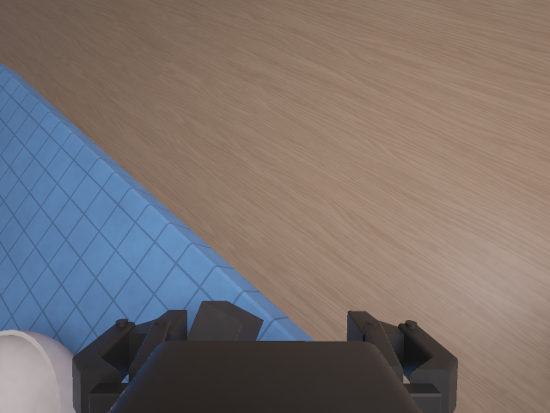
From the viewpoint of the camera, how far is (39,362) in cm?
24.6

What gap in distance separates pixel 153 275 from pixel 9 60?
2.254 meters

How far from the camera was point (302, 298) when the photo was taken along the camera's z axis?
0.858 meters

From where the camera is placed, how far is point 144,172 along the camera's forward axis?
1.189 metres

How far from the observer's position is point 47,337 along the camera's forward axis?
218 millimetres

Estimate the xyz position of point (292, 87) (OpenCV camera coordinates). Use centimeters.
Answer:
(5.7, -38.7, 104.4)

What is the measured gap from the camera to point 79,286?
26.3cm

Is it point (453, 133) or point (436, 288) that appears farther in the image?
point (453, 133)

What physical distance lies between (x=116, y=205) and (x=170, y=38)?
130.3 cm

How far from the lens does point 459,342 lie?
0.707m

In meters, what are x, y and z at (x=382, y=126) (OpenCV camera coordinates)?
(0.301, -0.222, 0.897)

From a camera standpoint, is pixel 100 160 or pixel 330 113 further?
pixel 330 113

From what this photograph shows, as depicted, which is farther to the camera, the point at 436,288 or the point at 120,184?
the point at 436,288

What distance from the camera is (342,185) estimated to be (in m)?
0.897

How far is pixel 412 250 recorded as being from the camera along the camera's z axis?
31.03 inches

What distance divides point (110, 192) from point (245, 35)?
1.092m

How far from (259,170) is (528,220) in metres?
0.695

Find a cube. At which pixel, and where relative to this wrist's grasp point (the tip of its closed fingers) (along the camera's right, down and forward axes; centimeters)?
(223, 323), offset (-2.5, 0.9, 2.9)
